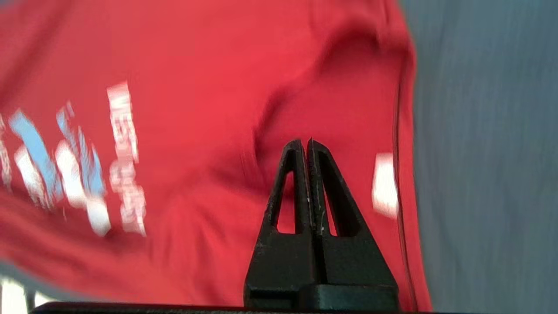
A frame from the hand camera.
Q1. Does the white tag measure less than 4cm from side to side?
A1. yep

Q2. How long is the white tag at its longest point?
A2. approx. 4.2cm

Q3. Estimate the distance between the camera and the white tag.
A3. approx. 18.3cm

